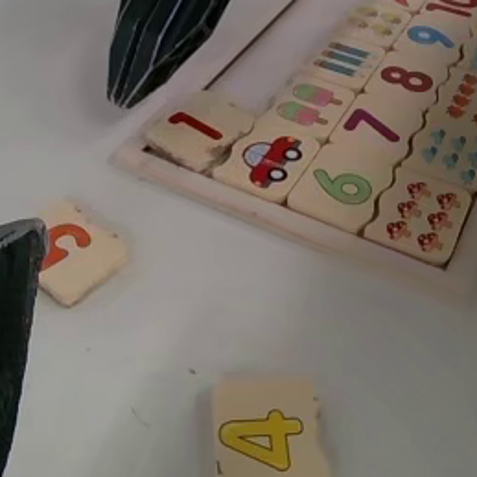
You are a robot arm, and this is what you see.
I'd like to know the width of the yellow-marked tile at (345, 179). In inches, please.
1.0 inches
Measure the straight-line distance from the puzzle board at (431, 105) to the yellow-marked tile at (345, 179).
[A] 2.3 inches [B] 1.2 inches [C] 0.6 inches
[A]
